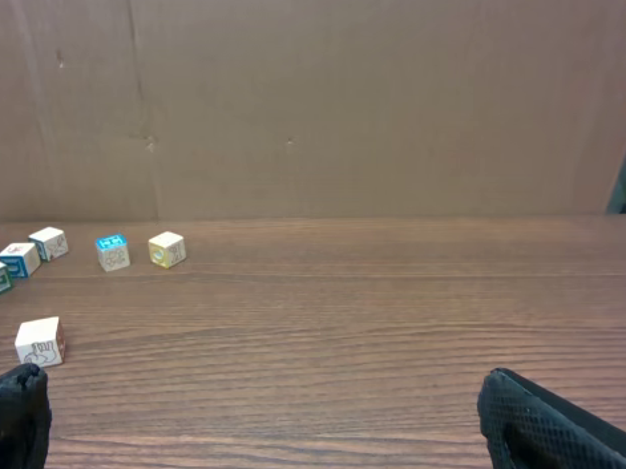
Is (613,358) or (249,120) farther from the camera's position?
(249,120)

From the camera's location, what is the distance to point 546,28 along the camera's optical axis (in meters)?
0.56

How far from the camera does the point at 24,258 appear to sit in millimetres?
461

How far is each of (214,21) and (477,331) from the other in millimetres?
458

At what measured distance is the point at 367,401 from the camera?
328mm

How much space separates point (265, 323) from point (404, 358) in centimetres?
12.9

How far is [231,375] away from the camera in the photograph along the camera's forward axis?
34.7 centimetres

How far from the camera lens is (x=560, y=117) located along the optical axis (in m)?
0.61

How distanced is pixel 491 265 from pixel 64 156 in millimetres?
579

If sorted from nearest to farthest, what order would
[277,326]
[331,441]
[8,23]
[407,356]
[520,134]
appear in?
[331,441], [407,356], [277,326], [8,23], [520,134]

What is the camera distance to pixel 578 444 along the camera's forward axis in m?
0.07

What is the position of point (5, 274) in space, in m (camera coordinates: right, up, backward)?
(-0.334, -0.044, -0.439)

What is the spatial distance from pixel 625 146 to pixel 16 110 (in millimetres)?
841

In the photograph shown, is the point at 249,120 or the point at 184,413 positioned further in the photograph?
the point at 249,120

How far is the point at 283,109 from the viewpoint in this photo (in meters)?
0.57

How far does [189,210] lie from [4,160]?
0.27 m

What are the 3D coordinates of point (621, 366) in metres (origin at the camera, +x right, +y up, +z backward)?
(0.253, -0.108, -0.378)

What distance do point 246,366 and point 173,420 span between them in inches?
2.92

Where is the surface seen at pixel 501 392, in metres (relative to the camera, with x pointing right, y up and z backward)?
(0.038, -0.032, -0.091)

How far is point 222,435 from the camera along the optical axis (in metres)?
0.29

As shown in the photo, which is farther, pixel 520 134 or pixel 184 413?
pixel 520 134

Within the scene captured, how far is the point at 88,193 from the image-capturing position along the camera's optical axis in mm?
602

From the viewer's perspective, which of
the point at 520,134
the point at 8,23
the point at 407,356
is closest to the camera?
the point at 407,356
